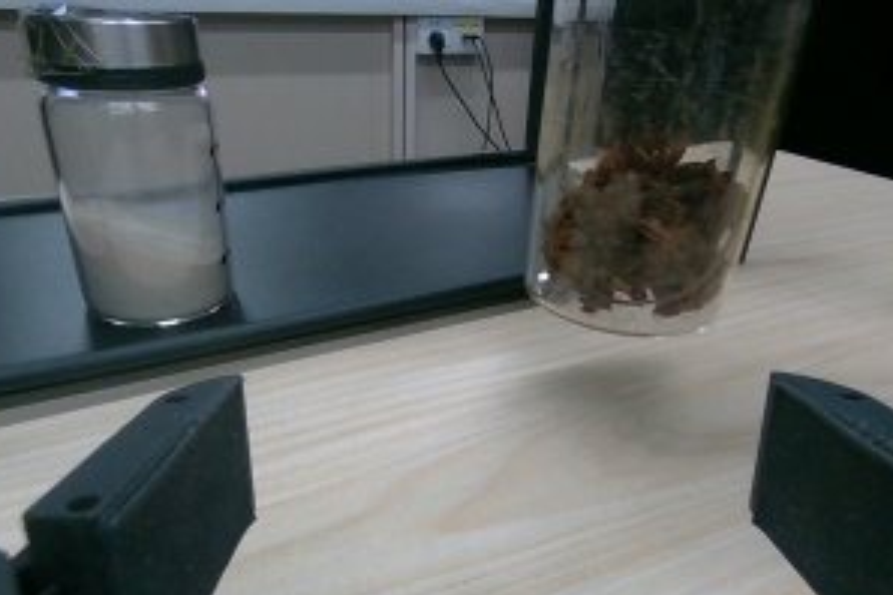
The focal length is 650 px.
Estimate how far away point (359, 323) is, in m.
0.271
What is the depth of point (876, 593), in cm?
7.6
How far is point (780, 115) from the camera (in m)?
0.180
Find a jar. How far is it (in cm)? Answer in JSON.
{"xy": [115, 67], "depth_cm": 20.8}
